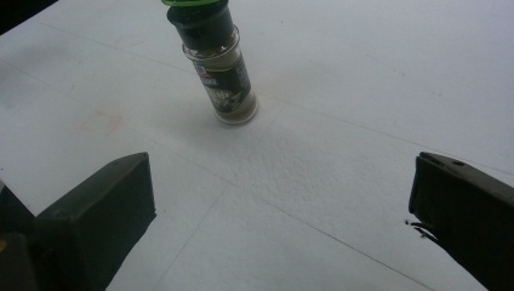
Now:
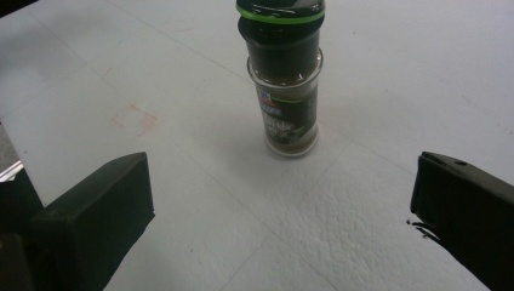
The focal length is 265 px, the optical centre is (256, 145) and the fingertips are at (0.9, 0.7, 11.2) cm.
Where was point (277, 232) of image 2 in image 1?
[233, 181]
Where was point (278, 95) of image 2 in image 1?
[209, 66]
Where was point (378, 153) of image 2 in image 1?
[308, 108]
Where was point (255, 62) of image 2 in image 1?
[186, 42]
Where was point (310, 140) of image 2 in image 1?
[251, 106]
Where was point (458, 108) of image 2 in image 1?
[366, 64]
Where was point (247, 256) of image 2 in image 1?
[211, 204]
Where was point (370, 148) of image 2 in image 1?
[301, 105]
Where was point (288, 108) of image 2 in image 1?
[221, 76]
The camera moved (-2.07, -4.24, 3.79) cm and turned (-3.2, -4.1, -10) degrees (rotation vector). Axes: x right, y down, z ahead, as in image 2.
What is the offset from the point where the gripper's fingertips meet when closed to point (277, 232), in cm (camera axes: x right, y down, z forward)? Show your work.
In image 1: (233, 181)
Lens distortion: small
With the camera's turn undone = (233, 181) rotated by (3.2, 4.1, 10) degrees = (247, 163)
Disparity in y = 163 - 232 = -69 px
Pixels from centre = 163 - 145 = 18 px
Depth = (focal length · move down - pixels from centre · move ahead) / disparity = (265 · (-4.24) - 18 · 3.79) / (-69) = (-1123.6 - 68.22) / (-69) = -1191.82 / (-69) = 17.3 cm
Right of the camera = (x - centre x) · depth / focal length = (277 - 256) · 17.3 / 265 = 1.4 cm
Down from the camera = (y - centre y) · depth / focal length = (232 - 145) · 17.3 / 265 = 5.7 cm
Offset = (right, down, depth) - fingertips = (1.4, 5.7, 17.3) - (0.9, 0.7, 11.2) = (0.5, 5.0, 6.1) cm
Between the fingers? no
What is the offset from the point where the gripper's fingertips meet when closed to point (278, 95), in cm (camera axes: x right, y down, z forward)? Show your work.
In image 1: (209, 66)
Lens distortion: small
With the camera's turn undone = (209, 66) rotated by (3.2, 4.1, 10) degrees = (243, 45)
Disparity in y = 45 - 95 = -50 px
Pixels from centre = 45 - 145 = -100 px
Depth = (focal length · move down - pixels from centre · move ahead) / disparity = (265 · (-4.24) - (-100) · 3.79) / (-50) = (-1123.6 - (-379)) / (-50) = -744.6 / (-50) = 14.9 cm
Right of the camera = (x - centre x) · depth / focal length = (278 - 256) · 14.9 / 265 = 1.2 cm
Down from the camera = (y - centre y) · depth / focal length = (95 - 145) · 14.9 / 265 = -2.8 cm
Offset = (right, down, depth) - fingertips = (1.2, -2.8, 14.9) - (0.9, 0.7, 11.2) = (0.3, -3.5, 3.7) cm
Between the fingers? no
